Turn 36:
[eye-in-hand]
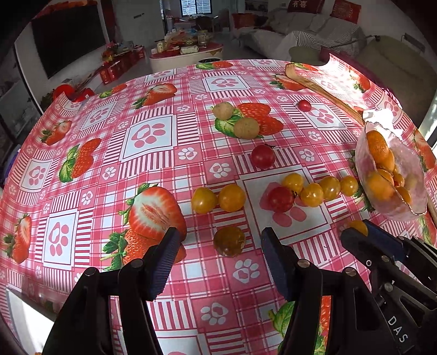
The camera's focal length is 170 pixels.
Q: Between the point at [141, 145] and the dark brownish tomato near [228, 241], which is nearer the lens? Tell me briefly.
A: Looks like the dark brownish tomato near [228, 241].
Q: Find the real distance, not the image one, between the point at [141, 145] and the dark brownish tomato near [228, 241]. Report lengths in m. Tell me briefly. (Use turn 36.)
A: Best guess: 0.150 meters.
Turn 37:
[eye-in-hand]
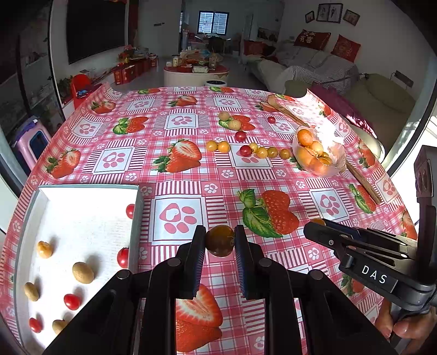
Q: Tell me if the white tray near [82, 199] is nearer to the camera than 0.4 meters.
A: yes
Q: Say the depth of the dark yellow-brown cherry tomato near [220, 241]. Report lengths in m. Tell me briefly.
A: About 0.113 meters from the camera.
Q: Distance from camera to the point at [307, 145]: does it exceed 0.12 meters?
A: yes
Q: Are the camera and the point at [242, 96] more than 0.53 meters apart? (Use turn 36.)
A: no
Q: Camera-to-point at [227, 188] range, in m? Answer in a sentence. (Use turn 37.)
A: The depth is 0.252 meters.
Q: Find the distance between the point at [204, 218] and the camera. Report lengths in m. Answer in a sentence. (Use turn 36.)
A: It's about 0.135 meters away.
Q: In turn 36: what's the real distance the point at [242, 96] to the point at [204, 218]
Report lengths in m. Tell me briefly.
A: Just about 0.201 meters.
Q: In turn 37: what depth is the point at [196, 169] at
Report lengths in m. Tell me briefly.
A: Maybe 0.269 meters.
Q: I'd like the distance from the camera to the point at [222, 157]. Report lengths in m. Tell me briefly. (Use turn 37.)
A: 0.296 meters or so.
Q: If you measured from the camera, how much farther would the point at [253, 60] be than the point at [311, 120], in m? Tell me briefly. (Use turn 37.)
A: by 1.841 meters
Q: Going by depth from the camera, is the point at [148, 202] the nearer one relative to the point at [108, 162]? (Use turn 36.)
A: yes
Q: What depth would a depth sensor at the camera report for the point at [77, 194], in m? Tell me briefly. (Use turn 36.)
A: Looks like 0.153 meters.
